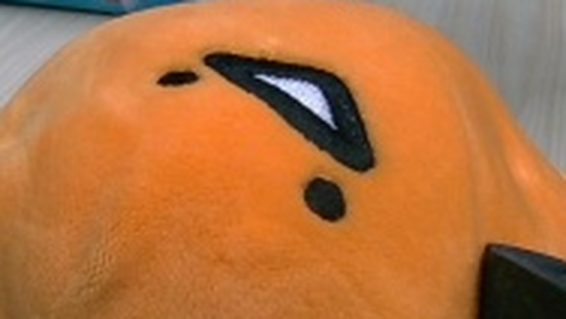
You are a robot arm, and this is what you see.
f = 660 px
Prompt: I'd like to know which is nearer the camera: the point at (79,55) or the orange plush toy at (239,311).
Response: orange plush toy at (239,311)

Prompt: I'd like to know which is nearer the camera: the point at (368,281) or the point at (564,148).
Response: point at (368,281)

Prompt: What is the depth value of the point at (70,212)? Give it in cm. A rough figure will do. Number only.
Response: 8

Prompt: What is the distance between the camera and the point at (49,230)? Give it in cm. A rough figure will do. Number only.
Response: 8

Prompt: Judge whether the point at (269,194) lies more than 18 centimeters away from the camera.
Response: No.

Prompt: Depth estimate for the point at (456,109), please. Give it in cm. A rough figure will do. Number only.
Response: 10

